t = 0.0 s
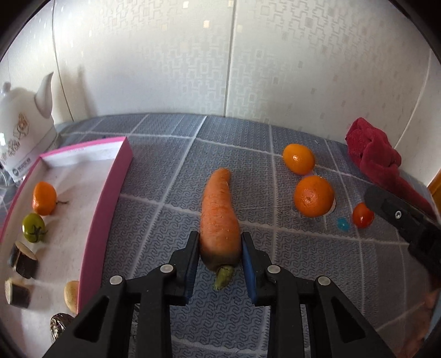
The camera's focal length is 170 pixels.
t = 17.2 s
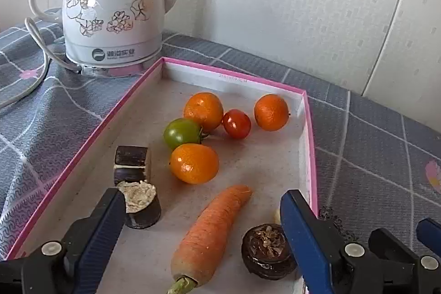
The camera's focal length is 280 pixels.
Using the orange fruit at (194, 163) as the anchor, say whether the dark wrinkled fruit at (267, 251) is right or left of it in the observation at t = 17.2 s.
right
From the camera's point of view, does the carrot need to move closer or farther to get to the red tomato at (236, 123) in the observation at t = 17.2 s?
farther
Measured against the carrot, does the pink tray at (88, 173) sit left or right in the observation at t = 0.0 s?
left
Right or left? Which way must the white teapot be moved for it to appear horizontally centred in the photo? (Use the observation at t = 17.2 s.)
right
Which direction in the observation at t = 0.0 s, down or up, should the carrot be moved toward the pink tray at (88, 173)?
up
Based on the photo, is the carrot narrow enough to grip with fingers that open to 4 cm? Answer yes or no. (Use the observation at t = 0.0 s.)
yes
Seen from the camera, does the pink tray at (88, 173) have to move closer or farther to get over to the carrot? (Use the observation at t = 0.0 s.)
closer
